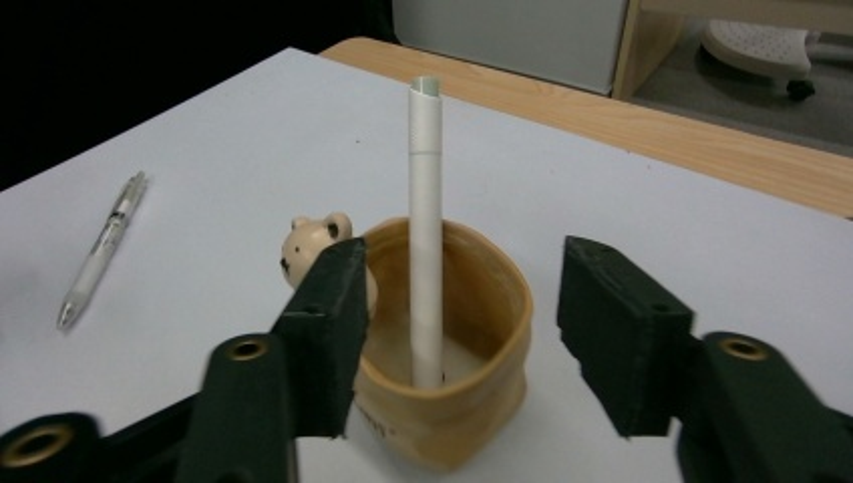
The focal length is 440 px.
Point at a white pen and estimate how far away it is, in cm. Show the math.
Pixel: (425, 232)
Edge pixels: (409, 232), (441, 232)
Size in the image = 441 - 409 = 32 px
Actual size ~ 1.2 cm
Distance = focal length * actual size / size in the image = 440 * 1.2 / 32 = 16.5 cm
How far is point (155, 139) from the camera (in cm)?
40.2
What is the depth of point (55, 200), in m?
0.353
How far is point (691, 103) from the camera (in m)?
1.415
